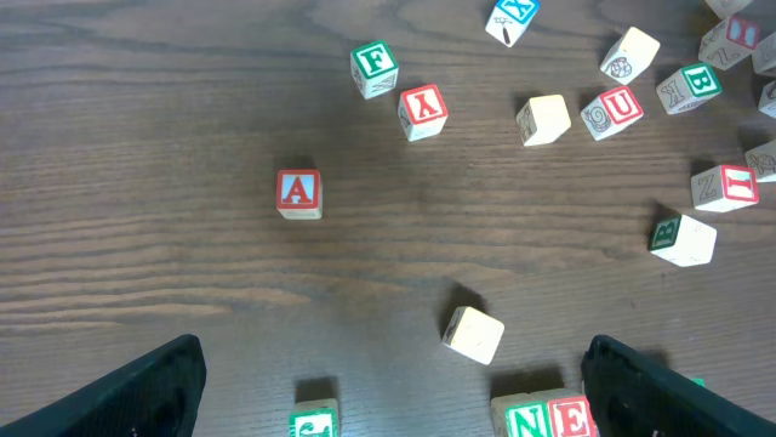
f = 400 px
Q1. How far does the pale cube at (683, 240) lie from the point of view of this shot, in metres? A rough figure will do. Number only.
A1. 0.30

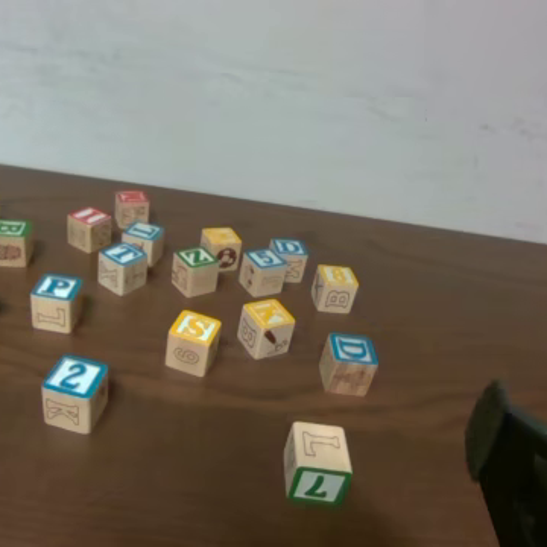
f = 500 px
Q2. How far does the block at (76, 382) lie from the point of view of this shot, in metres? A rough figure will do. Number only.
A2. 0.28

